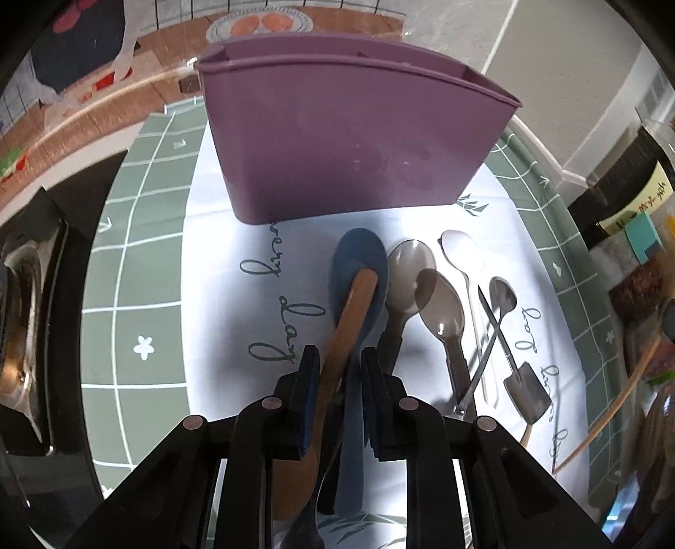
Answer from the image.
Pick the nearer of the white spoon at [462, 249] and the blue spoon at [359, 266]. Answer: the blue spoon
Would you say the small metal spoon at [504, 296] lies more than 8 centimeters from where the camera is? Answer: yep
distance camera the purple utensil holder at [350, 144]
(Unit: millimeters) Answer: approximately 120 millimeters
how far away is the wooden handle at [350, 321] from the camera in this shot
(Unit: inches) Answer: approximately 5 inches
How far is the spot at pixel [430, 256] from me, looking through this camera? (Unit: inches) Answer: approximately 7 inches
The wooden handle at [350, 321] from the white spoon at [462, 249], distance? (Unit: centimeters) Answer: approximately 11 centimeters
